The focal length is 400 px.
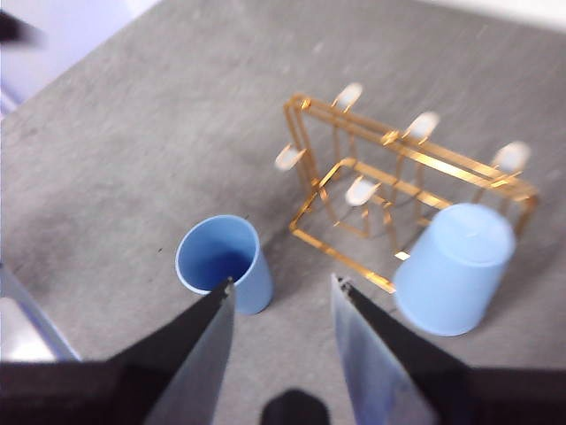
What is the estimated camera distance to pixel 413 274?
347 mm

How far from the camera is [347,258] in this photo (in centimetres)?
45.8

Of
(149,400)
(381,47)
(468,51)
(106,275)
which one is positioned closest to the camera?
(149,400)

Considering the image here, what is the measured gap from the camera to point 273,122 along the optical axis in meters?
0.600

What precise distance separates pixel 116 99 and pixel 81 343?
1.394 ft

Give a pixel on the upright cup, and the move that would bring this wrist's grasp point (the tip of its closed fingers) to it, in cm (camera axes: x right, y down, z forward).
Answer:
(220, 262), offset (-7.7, 3.1, 30.9)

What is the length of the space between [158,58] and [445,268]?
655 mm

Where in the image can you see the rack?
(416, 158)

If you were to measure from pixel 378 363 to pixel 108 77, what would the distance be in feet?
2.609

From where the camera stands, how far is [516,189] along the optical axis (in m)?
0.282

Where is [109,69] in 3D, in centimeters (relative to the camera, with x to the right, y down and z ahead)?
(-34.1, -26.8, 75.7)

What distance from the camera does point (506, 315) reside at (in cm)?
39.6

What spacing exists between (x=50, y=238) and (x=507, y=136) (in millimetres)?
626

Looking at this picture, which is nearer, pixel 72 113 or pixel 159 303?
pixel 159 303

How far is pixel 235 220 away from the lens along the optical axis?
39.8 centimetres

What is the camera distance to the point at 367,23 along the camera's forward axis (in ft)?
2.228

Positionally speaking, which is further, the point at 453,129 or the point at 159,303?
the point at 453,129

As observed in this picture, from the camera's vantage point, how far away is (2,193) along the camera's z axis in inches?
24.95

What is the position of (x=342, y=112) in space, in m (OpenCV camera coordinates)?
(0.049, -0.091, 0.370)
